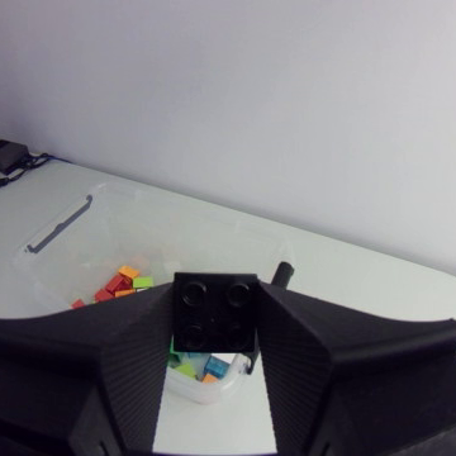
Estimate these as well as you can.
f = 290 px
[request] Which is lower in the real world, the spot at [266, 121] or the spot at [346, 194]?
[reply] the spot at [346, 194]
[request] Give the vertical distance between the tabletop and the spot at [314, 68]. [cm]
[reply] around 31.6 centimetres
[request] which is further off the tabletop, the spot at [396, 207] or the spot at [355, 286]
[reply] the spot at [396, 207]
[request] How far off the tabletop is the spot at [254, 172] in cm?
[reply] around 9.2 centimetres
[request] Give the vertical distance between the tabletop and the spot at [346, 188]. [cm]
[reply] around 11.0 centimetres
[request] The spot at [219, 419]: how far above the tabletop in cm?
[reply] around 0.0 centimetres
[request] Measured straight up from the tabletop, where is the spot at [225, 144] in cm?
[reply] around 14.2 centimetres
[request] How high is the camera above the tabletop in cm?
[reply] around 38.9 centimetres
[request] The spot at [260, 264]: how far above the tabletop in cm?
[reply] around 13.4 centimetres
